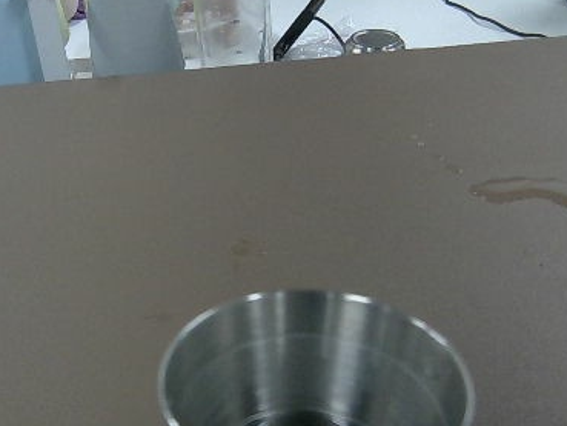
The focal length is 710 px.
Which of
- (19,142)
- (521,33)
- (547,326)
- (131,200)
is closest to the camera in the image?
(547,326)

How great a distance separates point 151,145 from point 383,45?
1.023ft

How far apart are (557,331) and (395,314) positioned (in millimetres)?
114

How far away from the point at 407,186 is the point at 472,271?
70 millimetres

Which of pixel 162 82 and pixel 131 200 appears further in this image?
pixel 162 82

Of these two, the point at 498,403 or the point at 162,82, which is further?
the point at 162,82

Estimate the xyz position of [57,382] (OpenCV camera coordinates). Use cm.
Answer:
(-8.7, 6.5, 27.2)

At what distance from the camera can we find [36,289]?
316 mm

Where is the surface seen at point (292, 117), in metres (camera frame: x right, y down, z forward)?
(0.006, -0.059, 0.440)

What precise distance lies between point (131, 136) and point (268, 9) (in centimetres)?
18.8

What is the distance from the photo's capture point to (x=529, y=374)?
0.270 meters

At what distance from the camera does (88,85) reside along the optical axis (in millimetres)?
488

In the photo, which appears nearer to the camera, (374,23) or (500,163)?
(500,163)

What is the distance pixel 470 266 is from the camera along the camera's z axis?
322mm

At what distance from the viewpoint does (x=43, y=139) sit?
43.0cm

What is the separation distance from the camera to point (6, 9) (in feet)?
1.659

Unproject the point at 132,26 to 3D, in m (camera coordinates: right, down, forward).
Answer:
(-0.112, -0.138, 0.523)

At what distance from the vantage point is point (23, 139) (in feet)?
1.412

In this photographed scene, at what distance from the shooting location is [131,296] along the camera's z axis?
31.2cm

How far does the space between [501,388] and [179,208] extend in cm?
17.9

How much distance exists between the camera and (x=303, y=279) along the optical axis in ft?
1.044

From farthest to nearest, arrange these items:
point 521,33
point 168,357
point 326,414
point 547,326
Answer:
point 521,33
point 547,326
point 326,414
point 168,357

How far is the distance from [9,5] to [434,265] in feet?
1.196
